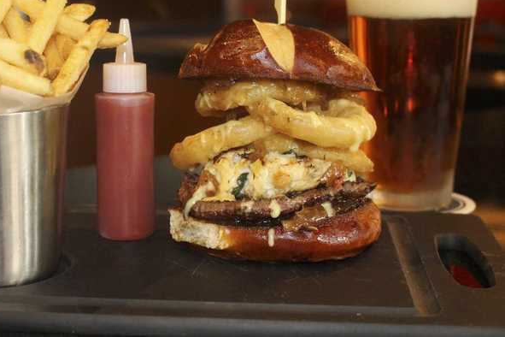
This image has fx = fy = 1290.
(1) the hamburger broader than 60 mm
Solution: yes
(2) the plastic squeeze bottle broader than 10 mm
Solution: yes
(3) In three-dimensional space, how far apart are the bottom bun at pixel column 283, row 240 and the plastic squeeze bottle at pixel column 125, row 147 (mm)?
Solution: roughly 116 mm
